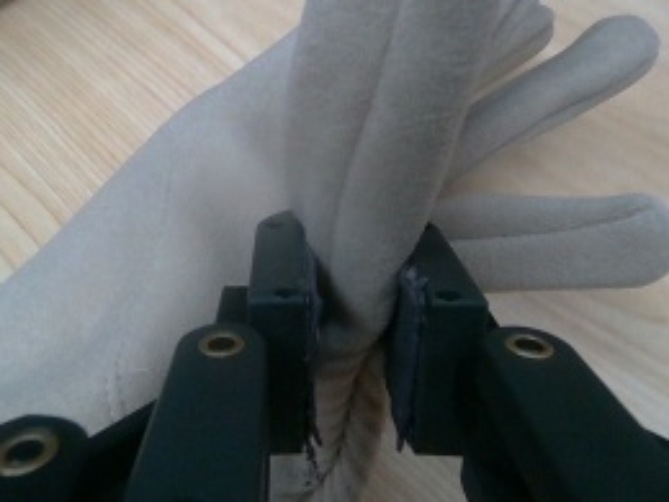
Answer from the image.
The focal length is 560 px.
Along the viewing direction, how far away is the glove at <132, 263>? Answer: That's 14.4 cm.
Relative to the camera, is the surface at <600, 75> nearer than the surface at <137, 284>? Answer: Yes.
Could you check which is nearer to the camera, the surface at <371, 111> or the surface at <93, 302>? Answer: The surface at <371, 111>, it seems.
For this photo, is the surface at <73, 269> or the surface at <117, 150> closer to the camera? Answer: Looks like the surface at <73, 269>.
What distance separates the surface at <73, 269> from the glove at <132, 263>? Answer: Looks like 1.9 cm.
